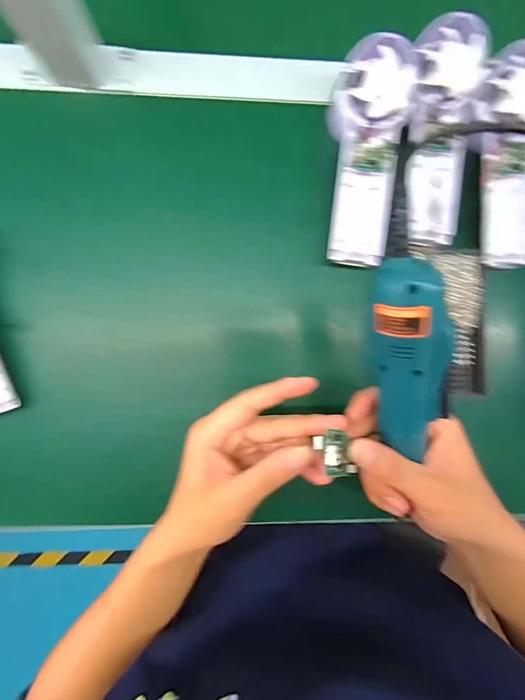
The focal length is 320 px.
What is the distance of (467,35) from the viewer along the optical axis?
26.3 cm

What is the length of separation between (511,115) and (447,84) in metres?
0.064

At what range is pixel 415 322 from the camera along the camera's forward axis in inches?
6.71

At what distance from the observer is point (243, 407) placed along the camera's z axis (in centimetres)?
22.1

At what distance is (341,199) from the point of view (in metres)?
0.279

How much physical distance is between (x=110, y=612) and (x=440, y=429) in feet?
0.932

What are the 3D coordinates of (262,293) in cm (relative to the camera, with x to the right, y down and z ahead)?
(0.0, -9.9, 56.3)

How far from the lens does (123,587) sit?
0.822 ft

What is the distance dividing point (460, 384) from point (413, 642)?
0.693ft

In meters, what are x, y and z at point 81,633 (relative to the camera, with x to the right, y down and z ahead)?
(-0.148, 0.231, 0.265)

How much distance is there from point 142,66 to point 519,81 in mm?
328

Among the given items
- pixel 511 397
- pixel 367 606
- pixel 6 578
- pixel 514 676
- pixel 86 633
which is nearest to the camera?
pixel 514 676

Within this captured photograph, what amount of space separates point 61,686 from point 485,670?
1.022 ft

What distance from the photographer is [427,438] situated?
224mm

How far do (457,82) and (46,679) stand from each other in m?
0.603

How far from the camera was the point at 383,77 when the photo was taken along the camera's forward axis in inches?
10.23

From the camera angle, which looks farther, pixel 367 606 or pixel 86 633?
pixel 367 606

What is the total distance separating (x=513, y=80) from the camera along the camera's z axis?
0.265 m

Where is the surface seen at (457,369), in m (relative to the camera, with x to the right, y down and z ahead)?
(0.186, 0.019, 0.309)

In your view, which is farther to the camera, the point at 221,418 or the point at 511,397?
the point at 511,397

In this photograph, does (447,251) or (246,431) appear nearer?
(246,431)

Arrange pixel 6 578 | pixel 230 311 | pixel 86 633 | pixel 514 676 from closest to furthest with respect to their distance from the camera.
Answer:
pixel 514 676, pixel 86 633, pixel 230 311, pixel 6 578

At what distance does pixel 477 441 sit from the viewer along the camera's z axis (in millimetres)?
446
